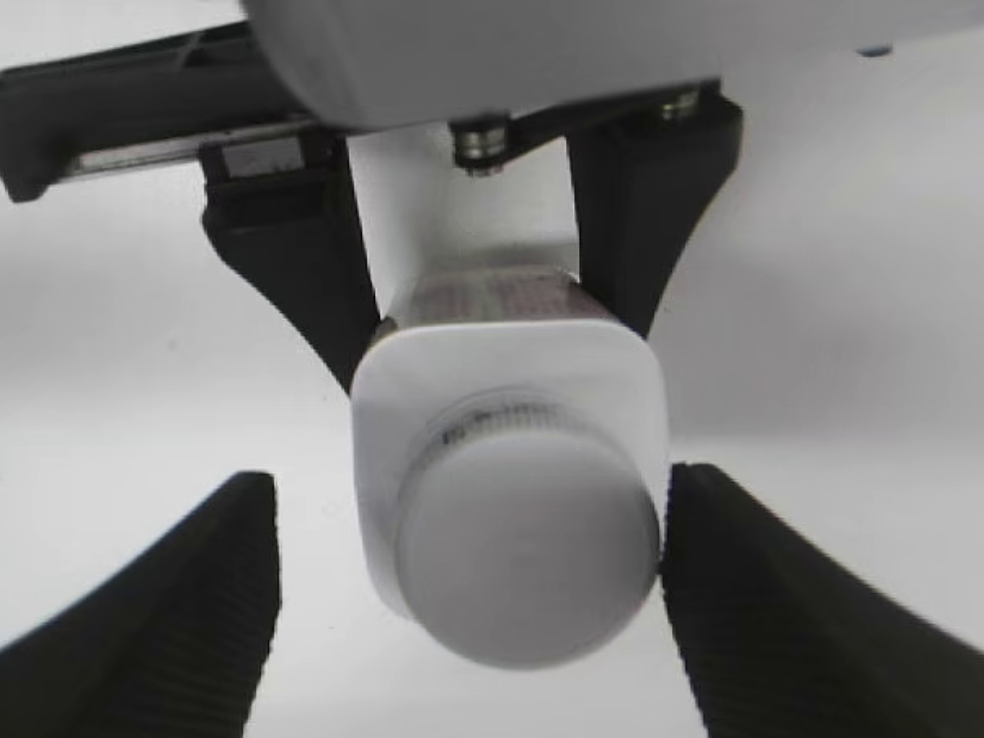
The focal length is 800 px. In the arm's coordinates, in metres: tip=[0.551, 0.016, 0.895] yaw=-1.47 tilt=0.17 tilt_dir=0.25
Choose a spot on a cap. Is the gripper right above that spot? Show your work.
Cap: pixel (526, 569)
Spot straight below the gripper: (474, 530)
Gap right in the picture ≈ 0.007 m
Gap up in the picture ≈ -0.001 m
Picture right, in the arm's axes = (cos(yaw), sin(yaw)) = (cos(-1.47), sin(-1.47)) = (0.101, -0.995)
Picture up, in the arm's axes = (-sin(yaw), cos(yaw)) = (0.995, 0.101)
Move = gap right · picture right + gap up · picture up = 0.007 · (0.101, -0.995) + (-0.001) · (0.995, 0.101) = (0.000, -0.007) m
Goal = tip + move = (0.551, 0.016) + (0.000, -0.007) = (0.551, 0.009) m
Length of the move = √(0.000² + (-0.007)²) = 0.007 m
Lined up (within 0.02 m)? 0.007 < 0.02, so yes
